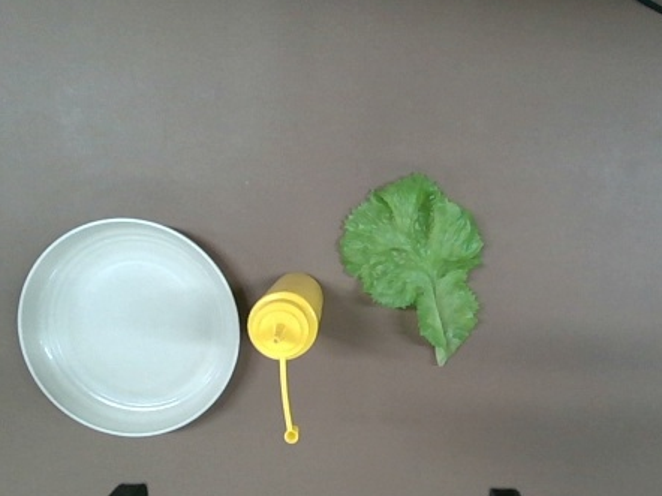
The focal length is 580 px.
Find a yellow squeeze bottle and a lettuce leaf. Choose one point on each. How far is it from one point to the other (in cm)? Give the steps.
Yellow squeeze bottle: pixel (286, 316), depth ≈ 38.2 cm
Lettuce leaf: pixel (412, 243), depth ≈ 51.1 cm
Difference across the image ≈ 11.1 cm
Depth difference = 51.1 − 38.2 = 12.9 cm
Distance = √(difference across the image² + depth difference²) = √(11.1² + 12.9²) = 17.0 cm
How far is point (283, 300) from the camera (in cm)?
38.9
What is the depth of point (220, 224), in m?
0.53
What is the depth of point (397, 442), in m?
0.55
